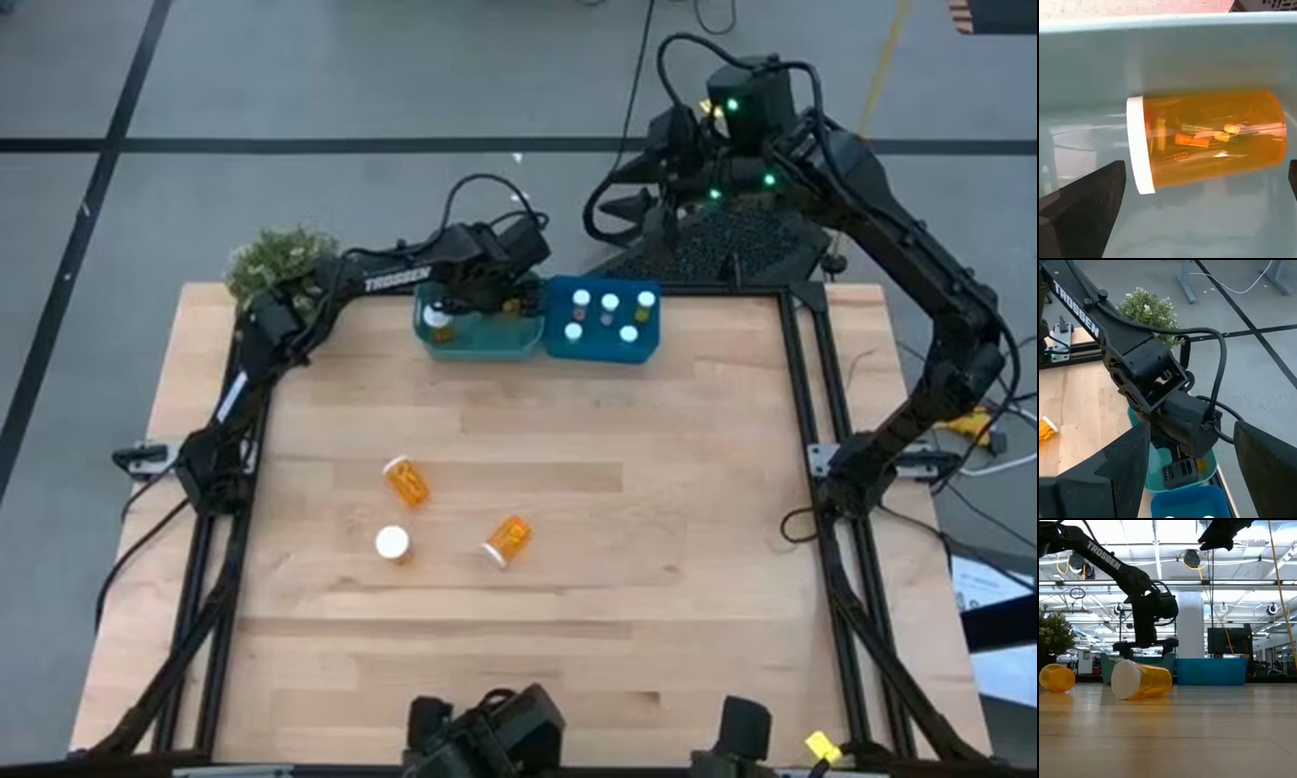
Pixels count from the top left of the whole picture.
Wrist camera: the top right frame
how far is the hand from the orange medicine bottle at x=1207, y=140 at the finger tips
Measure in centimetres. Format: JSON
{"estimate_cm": 1.7}
